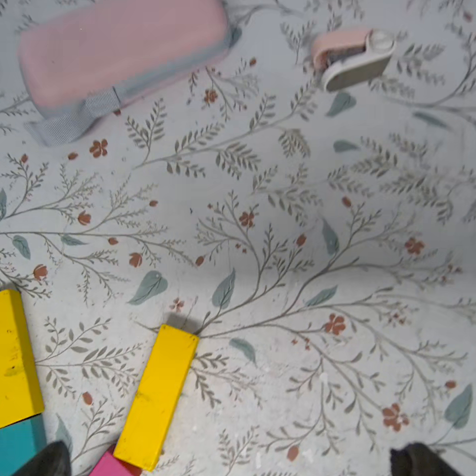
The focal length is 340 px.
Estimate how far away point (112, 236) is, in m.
0.283
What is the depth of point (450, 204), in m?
0.287
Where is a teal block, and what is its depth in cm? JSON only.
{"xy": [19, 439], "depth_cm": 23.7}
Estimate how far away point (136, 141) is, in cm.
30.1
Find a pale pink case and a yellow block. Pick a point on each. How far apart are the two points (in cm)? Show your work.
Pale pink case: at (116, 47), depth ≈ 27.2 cm
Yellow block: at (173, 352), depth ≈ 24.8 cm
Difference in the image plane ≈ 22.9 cm
Depth difference = 27.2 - 24.8 = 2.4 cm
Straight-line distance = √(difference in the image plane² + depth difference²) = √(22.9² + 2.4²) = 23.0 cm
